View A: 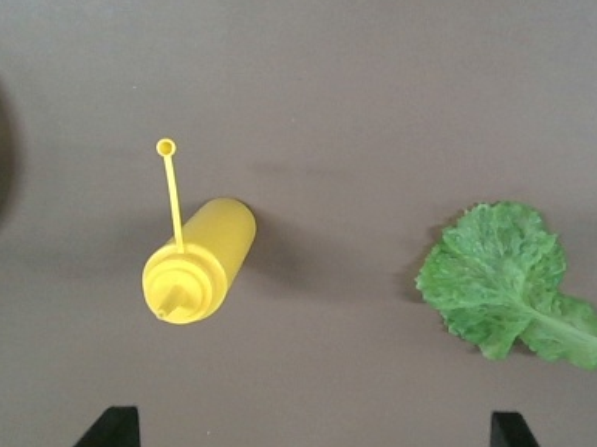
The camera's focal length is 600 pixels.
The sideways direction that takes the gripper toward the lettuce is right.
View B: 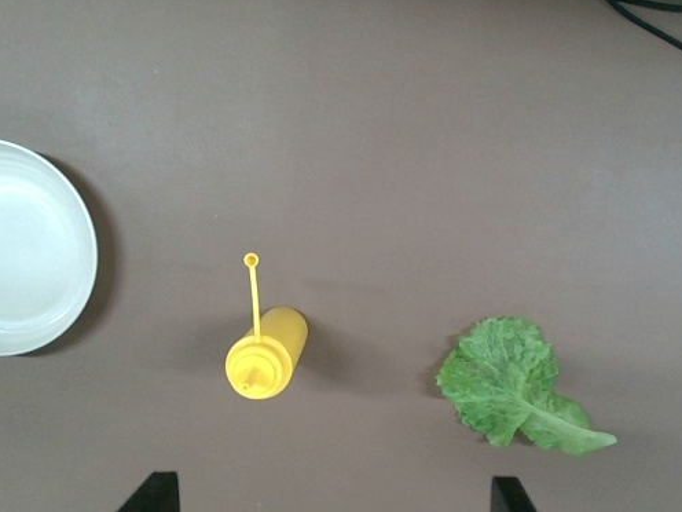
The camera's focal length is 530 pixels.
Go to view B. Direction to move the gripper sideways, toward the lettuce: right.
